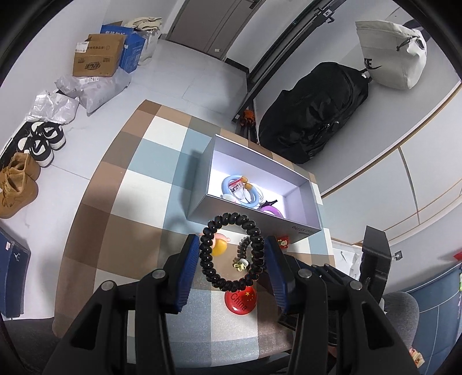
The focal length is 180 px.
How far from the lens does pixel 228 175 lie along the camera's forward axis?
0.916 ft

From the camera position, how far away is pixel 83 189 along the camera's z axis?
49.3cm

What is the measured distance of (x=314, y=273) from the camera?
76 millimetres

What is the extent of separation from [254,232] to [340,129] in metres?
0.540

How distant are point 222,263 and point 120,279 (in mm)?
119

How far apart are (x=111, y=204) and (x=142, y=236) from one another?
52 millimetres

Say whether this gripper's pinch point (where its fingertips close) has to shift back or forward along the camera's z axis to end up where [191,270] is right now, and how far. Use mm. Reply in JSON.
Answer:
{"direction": "back", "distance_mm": 36}

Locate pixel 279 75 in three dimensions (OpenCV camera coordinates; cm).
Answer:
(35.7, -88.1, 104.6)

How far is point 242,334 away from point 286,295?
0.506ft

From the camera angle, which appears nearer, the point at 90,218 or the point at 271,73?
the point at 90,218

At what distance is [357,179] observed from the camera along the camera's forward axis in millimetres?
448

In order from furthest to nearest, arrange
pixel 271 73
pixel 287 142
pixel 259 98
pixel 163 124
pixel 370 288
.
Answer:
pixel 259 98 → pixel 271 73 → pixel 287 142 → pixel 163 124 → pixel 370 288

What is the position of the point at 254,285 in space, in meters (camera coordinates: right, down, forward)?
(0.032, 0.115, 0.209)

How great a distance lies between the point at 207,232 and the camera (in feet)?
0.397

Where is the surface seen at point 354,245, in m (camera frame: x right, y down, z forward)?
(0.910, 0.354, 1.041)

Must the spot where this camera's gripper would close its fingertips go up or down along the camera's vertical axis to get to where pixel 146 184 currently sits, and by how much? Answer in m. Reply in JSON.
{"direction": "up", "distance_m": 0.051}

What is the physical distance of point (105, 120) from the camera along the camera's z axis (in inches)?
26.02

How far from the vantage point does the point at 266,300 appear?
0.204 meters

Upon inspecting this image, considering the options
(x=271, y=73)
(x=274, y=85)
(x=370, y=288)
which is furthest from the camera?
(x=274, y=85)

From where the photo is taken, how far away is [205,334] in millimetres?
148

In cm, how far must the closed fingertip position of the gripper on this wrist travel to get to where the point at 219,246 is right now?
6.4

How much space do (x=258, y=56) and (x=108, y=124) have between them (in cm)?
209.6

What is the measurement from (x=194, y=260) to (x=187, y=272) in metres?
0.016

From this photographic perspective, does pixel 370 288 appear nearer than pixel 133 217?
Yes

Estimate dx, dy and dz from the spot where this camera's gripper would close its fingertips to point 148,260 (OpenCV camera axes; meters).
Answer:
(-0.084, 0.032, 0.032)

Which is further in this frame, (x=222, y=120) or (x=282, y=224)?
(x=222, y=120)

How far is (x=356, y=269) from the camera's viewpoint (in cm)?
105.2
